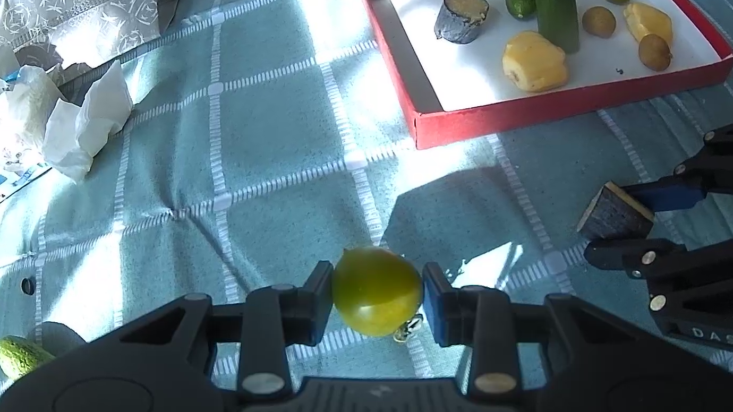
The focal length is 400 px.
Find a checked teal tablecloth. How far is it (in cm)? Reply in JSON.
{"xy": [265, 135], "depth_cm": 26.6}
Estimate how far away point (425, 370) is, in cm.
17.8
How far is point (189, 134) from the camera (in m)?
0.27
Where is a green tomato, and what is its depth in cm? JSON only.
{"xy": [378, 291], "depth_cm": 13.4}
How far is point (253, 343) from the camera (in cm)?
7.5
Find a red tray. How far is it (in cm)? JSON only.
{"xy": [568, 108], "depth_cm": 24.0}
